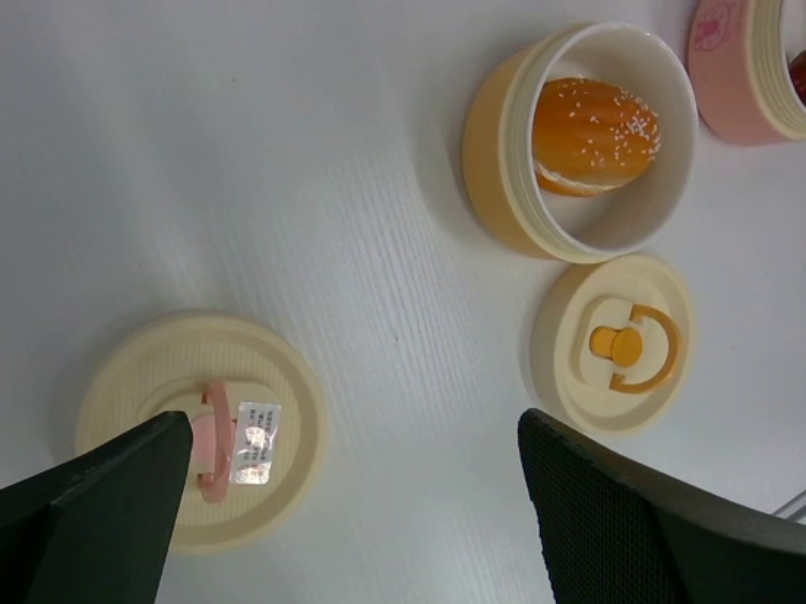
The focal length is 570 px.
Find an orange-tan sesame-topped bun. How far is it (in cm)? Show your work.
Position in the image: (596, 132)
Edges: (596, 81), (596, 195)
Size in pixels = 195 − 81 = 114 px
Physical size ≈ 5.4 cm
Distance = focal length × physical size ÷ size in pixels = 570 × 5.4 ÷ 114 = 27.0 cm
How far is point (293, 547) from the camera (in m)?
0.302
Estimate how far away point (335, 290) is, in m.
0.289
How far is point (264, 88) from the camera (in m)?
0.261
